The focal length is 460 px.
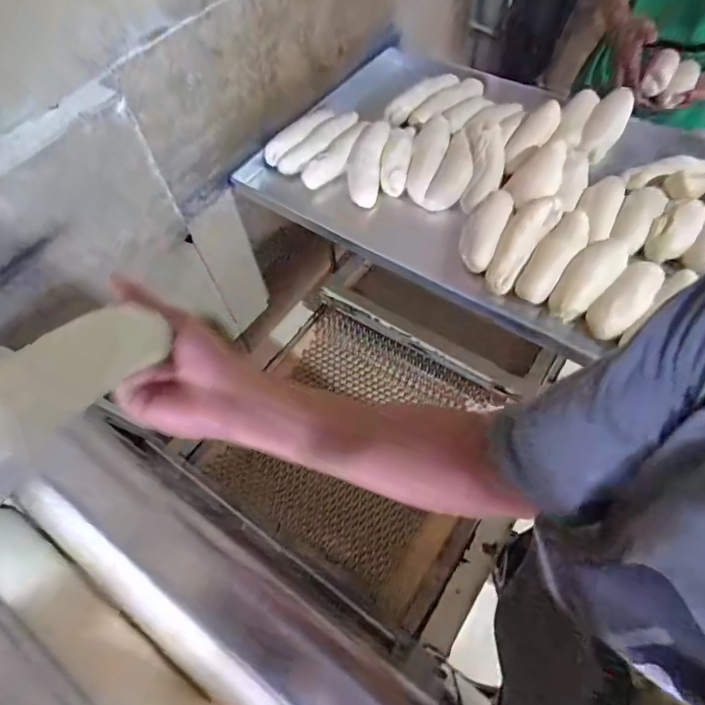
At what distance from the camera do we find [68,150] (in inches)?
21.34

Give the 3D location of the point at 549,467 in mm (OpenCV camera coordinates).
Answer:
(131, 76, 309)

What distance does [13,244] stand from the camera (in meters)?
0.524

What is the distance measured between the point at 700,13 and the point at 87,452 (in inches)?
59.52

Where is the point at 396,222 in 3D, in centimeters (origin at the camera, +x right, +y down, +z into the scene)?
(6.6, -19.5, 69.9)

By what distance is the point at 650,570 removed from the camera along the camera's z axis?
0.733 feet

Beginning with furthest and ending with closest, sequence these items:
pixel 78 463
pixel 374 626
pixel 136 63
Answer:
1. pixel 136 63
2. pixel 374 626
3. pixel 78 463

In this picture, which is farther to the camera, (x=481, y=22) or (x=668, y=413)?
(x=481, y=22)

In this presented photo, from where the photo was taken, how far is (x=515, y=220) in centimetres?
61.9

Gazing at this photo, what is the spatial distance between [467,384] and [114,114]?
593 mm

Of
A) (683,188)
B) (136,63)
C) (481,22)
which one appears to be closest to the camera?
(136,63)

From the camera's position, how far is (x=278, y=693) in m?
0.333

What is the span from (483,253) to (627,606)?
45.4 cm

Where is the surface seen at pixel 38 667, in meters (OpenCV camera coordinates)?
(-0.239, 0.240, 0.354)

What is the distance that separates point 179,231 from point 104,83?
0.716 feet

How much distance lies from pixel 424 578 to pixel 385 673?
0.939ft

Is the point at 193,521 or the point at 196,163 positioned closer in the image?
the point at 193,521

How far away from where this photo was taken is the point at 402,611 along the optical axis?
23.66 inches

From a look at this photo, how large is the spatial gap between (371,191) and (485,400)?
0.367 metres

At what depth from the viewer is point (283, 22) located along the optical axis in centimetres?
68.2

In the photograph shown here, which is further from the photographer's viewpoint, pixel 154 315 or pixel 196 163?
pixel 196 163

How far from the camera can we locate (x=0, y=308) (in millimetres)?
538

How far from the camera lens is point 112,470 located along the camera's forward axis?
0.440m
